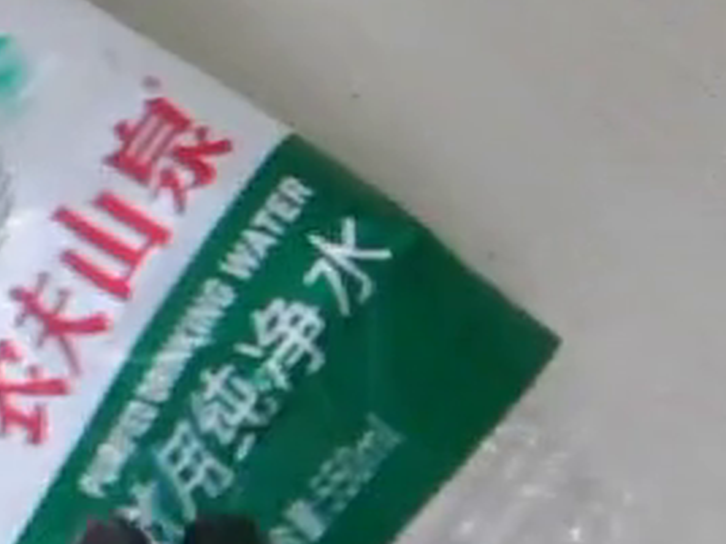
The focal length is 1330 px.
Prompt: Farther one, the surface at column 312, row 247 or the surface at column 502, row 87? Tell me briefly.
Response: Probably the surface at column 502, row 87.

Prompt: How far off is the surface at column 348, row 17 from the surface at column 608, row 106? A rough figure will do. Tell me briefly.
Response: Looks like 3 cm.

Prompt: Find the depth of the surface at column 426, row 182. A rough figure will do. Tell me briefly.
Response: 17 cm or so.

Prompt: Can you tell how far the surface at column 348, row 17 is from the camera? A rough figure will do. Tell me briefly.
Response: The camera is 17 cm from the surface at column 348, row 17.

